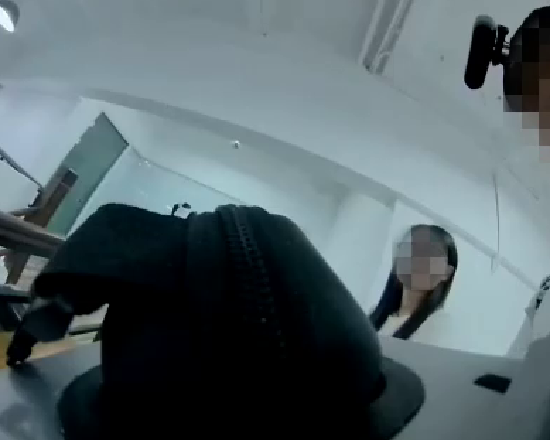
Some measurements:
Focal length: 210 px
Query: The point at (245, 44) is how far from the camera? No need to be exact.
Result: The point at (245, 44) sits about 1.8 meters away.
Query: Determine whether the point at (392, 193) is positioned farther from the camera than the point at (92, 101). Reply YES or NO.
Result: NO.
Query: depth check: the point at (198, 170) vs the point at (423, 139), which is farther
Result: the point at (198, 170)
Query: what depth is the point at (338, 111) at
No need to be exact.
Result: About 1.6 meters.
